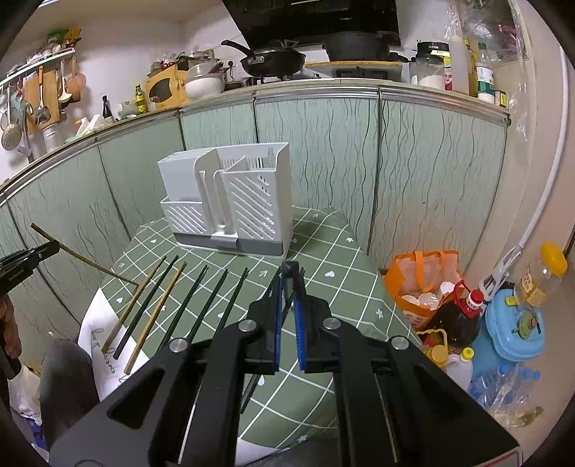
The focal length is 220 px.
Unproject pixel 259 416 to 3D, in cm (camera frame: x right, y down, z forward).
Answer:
(-2.7, 19.6, 16.8)

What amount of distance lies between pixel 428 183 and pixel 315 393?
645 mm

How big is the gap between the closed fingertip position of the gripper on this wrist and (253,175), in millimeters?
209

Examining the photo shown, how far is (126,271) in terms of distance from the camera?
0.372 m

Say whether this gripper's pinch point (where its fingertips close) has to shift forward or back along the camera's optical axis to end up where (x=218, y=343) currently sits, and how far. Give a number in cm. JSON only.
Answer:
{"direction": "back", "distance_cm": 6.2}

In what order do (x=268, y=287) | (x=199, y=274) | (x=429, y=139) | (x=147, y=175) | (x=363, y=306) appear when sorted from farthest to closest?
(x=147, y=175) → (x=429, y=139) → (x=199, y=274) → (x=268, y=287) → (x=363, y=306)

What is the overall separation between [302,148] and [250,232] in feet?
1.571

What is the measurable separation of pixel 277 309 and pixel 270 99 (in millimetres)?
765

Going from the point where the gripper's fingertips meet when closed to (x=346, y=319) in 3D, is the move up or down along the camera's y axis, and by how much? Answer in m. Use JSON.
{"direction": "down", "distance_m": 0.080}

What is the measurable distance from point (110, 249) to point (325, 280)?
88.0 centimetres

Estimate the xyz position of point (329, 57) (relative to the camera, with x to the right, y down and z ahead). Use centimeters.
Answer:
(19.3, -74.6, 73.2)

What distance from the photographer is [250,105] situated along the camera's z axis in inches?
28.34

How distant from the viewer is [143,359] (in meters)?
0.219

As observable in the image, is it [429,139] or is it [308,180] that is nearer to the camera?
[429,139]

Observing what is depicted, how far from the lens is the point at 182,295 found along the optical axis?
0.320 meters

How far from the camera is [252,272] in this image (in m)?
0.359

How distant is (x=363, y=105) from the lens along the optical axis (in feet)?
1.830

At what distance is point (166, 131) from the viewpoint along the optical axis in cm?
85.5

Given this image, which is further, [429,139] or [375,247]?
[375,247]

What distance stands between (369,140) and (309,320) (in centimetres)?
65.8

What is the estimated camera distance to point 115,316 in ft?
0.900

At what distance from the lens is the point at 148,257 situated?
40.7cm

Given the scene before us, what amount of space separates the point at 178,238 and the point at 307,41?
4.011 feet

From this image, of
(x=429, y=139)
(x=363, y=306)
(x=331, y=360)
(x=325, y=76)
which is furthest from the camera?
(x=325, y=76)

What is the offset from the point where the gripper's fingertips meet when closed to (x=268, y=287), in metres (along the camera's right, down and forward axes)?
(-0.026, 0.049, 0.192)

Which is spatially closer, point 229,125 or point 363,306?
point 363,306

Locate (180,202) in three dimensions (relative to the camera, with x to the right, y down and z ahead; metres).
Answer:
(-0.186, -0.048, 0.360)
